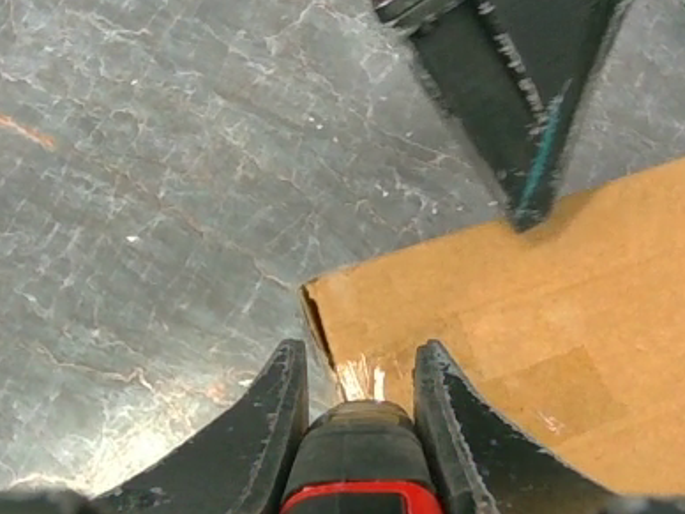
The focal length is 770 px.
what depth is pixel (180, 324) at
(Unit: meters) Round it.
That's 0.44 meters.
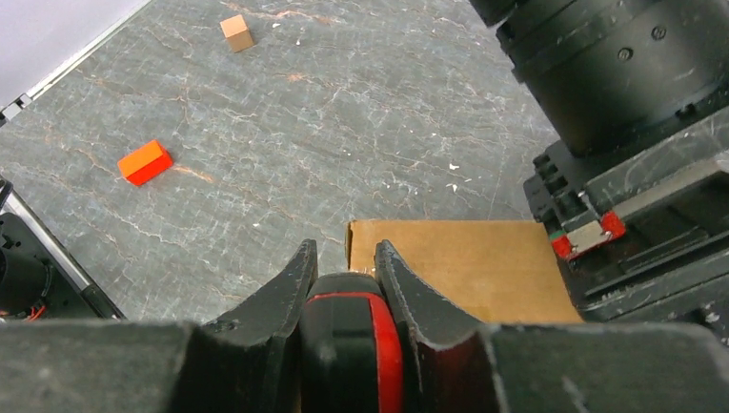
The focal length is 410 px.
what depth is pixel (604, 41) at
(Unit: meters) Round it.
That's 0.12 meters.
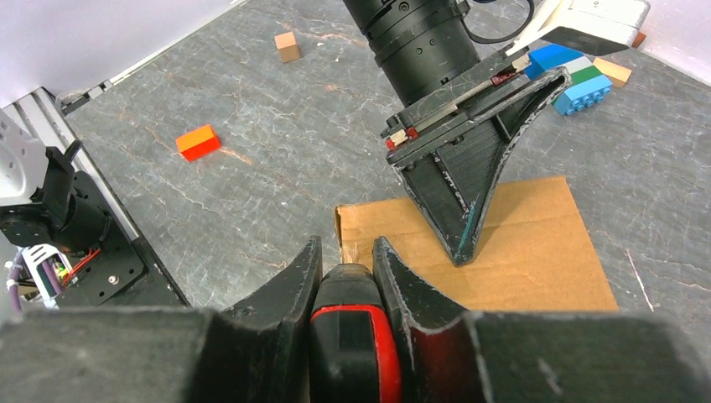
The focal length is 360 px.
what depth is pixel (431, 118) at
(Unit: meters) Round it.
That's 0.21 meters.
